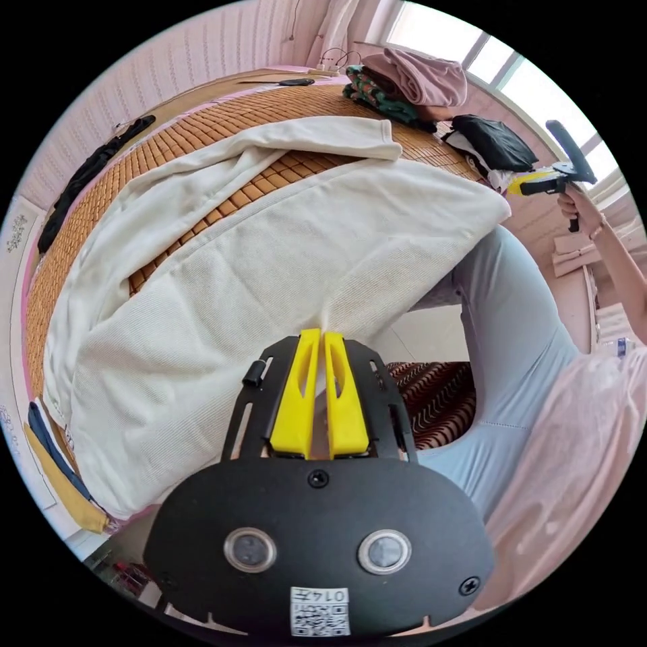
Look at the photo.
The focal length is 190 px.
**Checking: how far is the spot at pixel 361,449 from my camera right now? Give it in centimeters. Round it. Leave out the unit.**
6

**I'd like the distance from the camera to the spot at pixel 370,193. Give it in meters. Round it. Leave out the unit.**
0.28

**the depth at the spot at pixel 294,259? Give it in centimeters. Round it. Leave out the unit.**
24

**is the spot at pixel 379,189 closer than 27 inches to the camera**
yes

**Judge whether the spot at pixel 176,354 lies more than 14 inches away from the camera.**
no

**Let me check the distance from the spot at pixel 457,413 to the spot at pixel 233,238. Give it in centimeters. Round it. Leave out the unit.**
49

